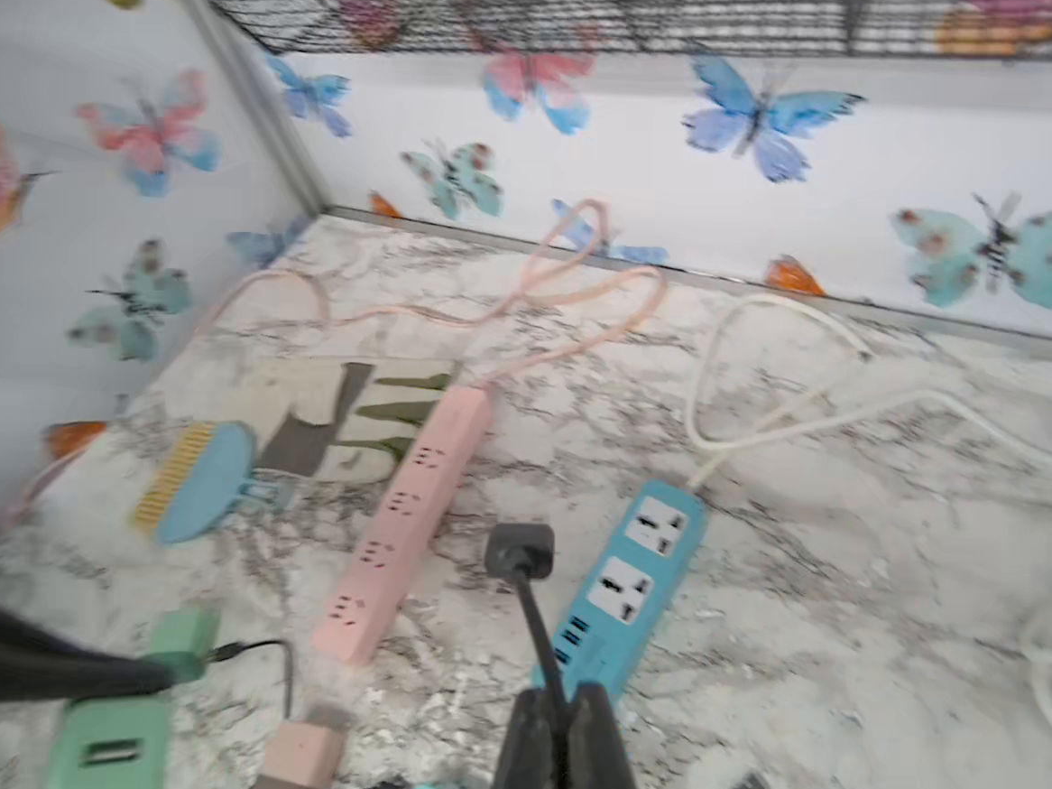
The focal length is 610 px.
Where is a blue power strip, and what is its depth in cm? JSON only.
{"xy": [603, 634], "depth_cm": 38.6}
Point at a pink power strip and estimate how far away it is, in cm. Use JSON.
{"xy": [410, 509], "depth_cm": 48.1}
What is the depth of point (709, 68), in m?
0.48
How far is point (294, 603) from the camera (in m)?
0.49
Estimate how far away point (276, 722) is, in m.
0.43
